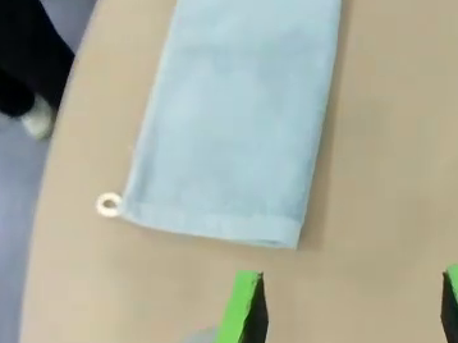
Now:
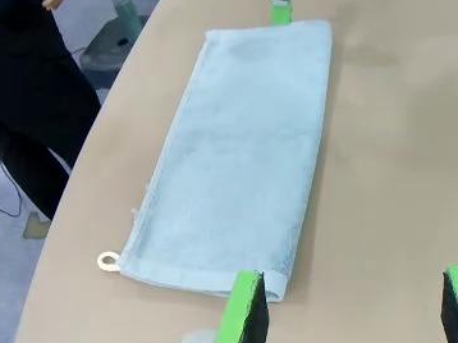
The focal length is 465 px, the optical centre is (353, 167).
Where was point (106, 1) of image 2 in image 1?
out of view
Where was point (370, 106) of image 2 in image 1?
[392, 13]
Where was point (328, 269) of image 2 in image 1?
[344, 211]
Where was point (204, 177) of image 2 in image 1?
[204, 103]
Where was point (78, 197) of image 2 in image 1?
[71, 133]
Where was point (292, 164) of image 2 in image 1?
[303, 85]
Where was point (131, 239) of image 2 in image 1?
[130, 182]
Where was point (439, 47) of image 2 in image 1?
out of view
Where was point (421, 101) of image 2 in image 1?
[451, 8]
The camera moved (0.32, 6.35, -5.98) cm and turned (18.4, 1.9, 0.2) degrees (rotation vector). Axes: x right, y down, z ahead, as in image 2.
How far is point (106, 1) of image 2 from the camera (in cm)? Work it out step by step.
Same point in image 1: out of view, so can't triangulate
Depth ≈ 218.9 cm
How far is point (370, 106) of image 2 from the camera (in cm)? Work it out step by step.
Same point in image 1: (392, 13)
Lens distortion: too large to triangulate
Depth ≈ 51.7 cm
